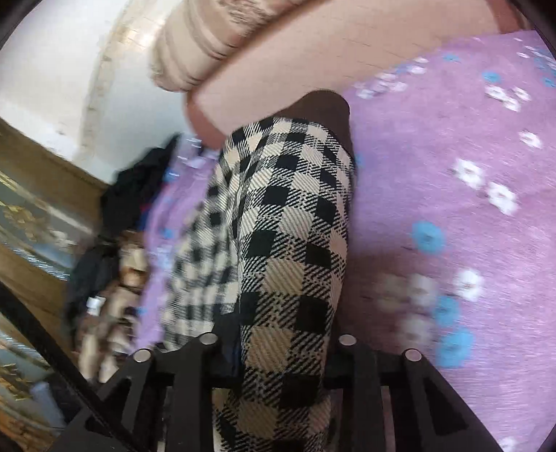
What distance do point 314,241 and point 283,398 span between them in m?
0.068

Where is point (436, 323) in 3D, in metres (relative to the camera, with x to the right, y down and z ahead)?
(0.102, 0.061, 0.105)

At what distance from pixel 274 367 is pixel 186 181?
521mm

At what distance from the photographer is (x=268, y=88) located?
34.9cm

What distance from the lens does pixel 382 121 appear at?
0.696 ft

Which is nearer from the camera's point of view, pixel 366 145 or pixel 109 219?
pixel 366 145

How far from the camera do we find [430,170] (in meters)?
0.151

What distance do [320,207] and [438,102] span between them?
204mm

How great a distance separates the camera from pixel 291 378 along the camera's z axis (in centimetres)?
6.8

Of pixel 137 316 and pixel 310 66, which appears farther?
pixel 137 316

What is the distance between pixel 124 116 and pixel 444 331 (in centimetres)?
110.4

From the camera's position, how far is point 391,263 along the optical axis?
0.147 m

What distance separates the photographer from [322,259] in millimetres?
96

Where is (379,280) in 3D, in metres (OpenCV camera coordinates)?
(0.074, 0.039, 0.147)

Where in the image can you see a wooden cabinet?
[25,206]

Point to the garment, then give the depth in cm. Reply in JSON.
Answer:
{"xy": [290, 242], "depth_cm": 9.7}

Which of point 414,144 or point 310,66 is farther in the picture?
point 310,66

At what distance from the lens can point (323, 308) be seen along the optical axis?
0.085m

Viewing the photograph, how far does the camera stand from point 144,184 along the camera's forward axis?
2.159ft
